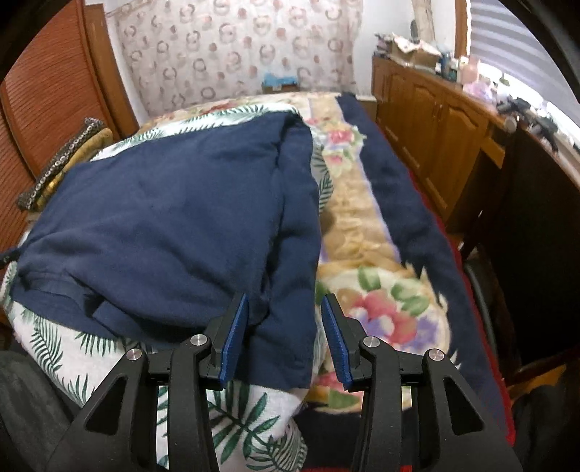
Operator: Estimate depth: the floral blanket @ (362, 283). Report lengths in cm. If something is missing from the image, reply 'null'.
Robot: 40.9 centimetres.
Operator: If I'm looking through this camera, how far away is pixel (182, 118)? Report lengths in cm.
Robot: 116.0 centimetres.
Operator: Judging by depth only, is pixel (459, 265) nearer to the viewer than pixel (176, 410)? (Y/N)
Robot: N.
